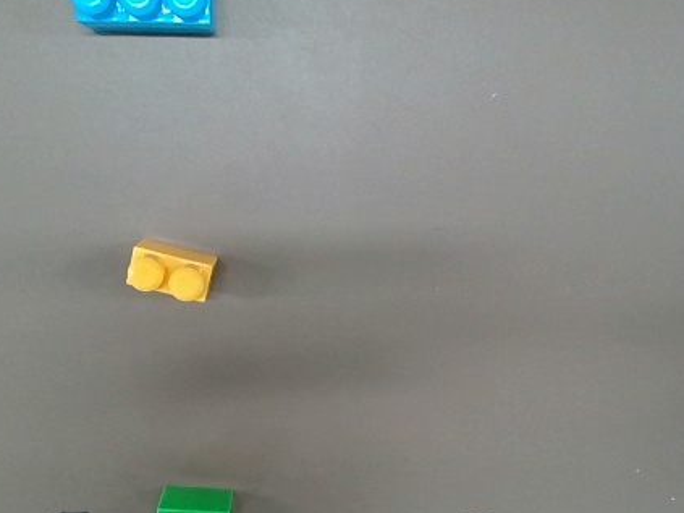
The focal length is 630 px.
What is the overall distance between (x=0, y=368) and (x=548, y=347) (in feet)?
1.580

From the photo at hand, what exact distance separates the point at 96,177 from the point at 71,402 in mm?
197

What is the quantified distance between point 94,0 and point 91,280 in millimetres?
215

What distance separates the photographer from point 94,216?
1.657ft

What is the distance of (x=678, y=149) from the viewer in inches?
21.49

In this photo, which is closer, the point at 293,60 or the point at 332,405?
the point at 293,60

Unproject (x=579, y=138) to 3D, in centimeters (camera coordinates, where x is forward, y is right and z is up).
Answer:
(53.5, 19.8, 9.8)

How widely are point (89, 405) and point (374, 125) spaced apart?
342 millimetres

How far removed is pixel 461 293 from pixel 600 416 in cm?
18.5

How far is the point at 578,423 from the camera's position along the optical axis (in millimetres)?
586

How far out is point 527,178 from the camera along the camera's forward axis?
0.537 m

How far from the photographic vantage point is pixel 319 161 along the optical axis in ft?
1.694

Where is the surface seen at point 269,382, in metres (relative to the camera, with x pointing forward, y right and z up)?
(0.547, -0.065, -0.112)

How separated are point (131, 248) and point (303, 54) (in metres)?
0.209

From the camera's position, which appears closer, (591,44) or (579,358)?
(591,44)

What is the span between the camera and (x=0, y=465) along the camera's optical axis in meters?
0.535

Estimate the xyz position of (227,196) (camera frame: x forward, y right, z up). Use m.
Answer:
(0.514, -0.094, 0.048)

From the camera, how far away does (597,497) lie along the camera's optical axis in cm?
60.4

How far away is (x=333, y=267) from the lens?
0.534m

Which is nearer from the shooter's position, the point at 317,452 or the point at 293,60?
the point at 293,60

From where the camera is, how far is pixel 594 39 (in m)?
0.521
